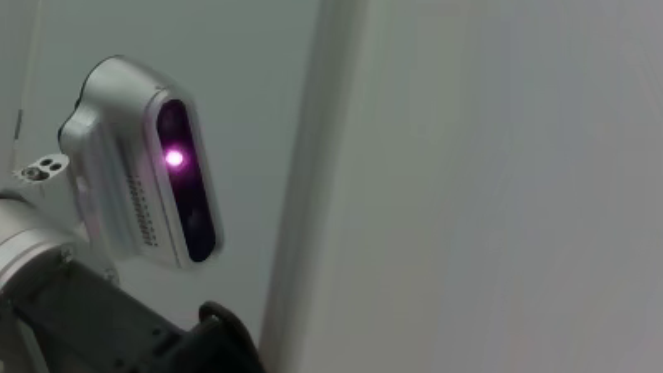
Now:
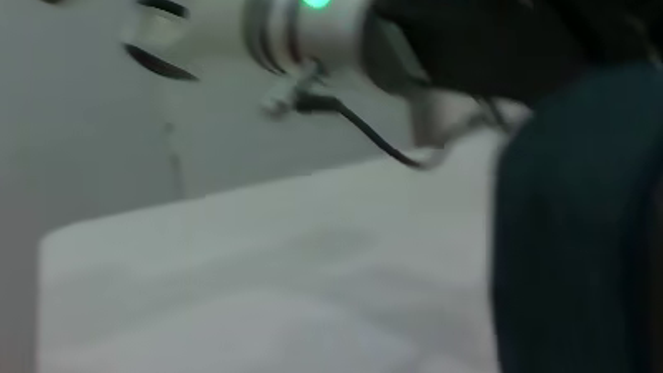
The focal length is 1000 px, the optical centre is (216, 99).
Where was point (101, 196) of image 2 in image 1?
out of view
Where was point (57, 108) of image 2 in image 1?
out of view
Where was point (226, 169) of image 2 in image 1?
out of view
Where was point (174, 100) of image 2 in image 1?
out of view
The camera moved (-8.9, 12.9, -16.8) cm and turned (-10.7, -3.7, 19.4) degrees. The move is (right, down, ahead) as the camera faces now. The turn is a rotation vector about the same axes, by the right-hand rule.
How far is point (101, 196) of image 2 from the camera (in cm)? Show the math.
In image 1: out of view, so can't triangulate
Estimated depth: about 176.0 cm
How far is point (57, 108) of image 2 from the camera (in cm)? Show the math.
In image 1: out of view, so can't triangulate
Estimated depth: about 170.5 cm
